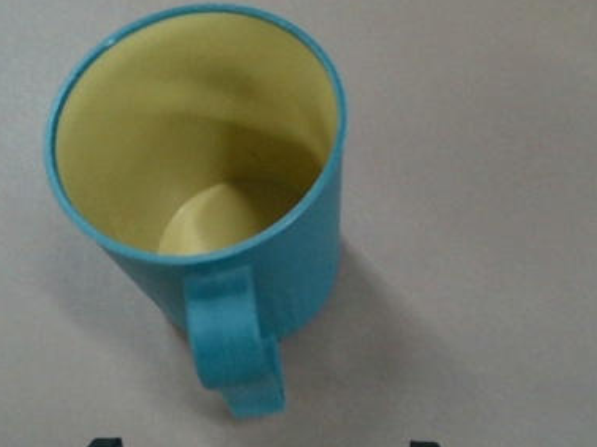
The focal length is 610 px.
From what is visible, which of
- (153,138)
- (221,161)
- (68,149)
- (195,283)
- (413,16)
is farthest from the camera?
(413,16)

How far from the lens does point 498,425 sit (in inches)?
8.43

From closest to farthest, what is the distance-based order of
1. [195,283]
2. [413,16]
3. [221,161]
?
[195,283], [221,161], [413,16]

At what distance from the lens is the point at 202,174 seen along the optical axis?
247 mm

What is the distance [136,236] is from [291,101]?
7.7 centimetres

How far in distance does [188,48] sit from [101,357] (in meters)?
0.122

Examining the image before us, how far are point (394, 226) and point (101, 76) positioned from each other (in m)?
0.128

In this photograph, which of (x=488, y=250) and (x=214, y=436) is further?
(x=488, y=250)

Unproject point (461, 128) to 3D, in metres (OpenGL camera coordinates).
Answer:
(0.072, 0.041, -0.271)

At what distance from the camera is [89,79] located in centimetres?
17.7

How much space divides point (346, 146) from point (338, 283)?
0.065 meters

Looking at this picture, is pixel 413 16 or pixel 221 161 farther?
pixel 413 16

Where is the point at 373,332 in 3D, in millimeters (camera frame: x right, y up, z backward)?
(29, -42, -232)

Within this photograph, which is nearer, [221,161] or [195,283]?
[195,283]

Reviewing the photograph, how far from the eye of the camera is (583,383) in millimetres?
219

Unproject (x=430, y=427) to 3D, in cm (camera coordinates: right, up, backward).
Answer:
(4.7, -7.3, -21.5)

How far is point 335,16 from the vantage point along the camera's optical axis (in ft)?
1.001

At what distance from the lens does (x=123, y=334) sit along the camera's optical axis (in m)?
0.239

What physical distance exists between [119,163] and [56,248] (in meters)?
0.075

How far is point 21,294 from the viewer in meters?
0.249

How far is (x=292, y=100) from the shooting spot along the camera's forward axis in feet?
0.656

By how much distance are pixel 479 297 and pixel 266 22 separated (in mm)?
131

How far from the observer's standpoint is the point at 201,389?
22.7 centimetres
